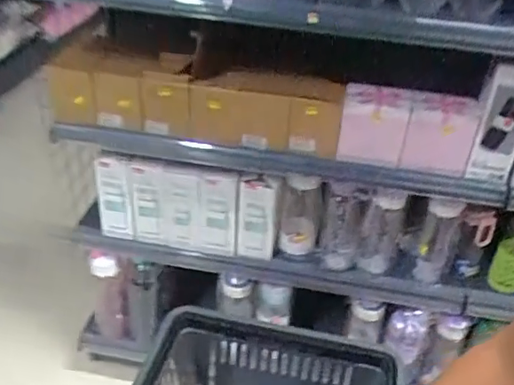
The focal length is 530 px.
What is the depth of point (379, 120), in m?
0.968
